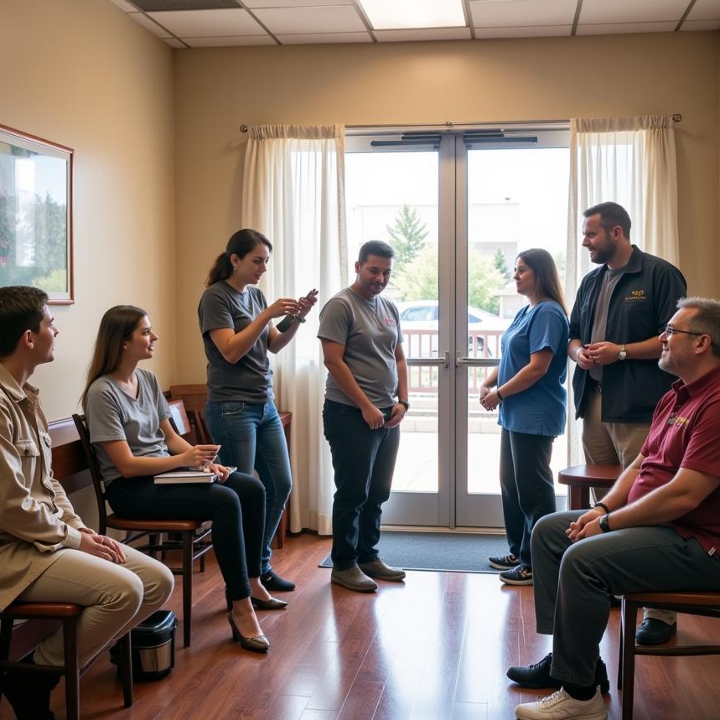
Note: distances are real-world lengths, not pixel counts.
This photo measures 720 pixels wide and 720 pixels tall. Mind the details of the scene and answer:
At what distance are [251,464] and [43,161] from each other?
1554mm

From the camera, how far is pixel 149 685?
9.97ft

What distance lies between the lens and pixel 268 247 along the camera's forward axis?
3778 mm

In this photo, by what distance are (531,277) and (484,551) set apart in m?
1.61

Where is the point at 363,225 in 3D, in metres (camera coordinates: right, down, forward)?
(0.02, -0.81, 5.24)

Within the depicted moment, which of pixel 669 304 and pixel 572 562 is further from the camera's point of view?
pixel 669 304

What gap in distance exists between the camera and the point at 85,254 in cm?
411

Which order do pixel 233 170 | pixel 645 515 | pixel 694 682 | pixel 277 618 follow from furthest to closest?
pixel 233 170 → pixel 277 618 → pixel 694 682 → pixel 645 515

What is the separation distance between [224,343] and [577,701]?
6.28 ft

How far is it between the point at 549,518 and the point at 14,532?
169cm

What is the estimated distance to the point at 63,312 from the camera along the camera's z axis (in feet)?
12.8

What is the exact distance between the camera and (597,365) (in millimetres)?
3642

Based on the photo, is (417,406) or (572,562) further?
(417,406)

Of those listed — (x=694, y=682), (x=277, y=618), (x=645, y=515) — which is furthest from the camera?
(x=277, y=618)

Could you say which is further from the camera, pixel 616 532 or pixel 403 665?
pixel 403 665

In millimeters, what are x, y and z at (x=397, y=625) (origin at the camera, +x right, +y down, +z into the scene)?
(155, 1093, 3619)

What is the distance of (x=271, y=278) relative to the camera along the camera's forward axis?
5.06 metres

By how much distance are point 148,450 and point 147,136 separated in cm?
219

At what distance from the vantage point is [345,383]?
390cm

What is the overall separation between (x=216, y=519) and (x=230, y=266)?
1.11m

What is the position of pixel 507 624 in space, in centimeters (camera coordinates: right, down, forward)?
(61, 109, 365)

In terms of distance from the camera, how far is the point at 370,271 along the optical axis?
3.95 m

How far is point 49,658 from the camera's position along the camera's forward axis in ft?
8.52
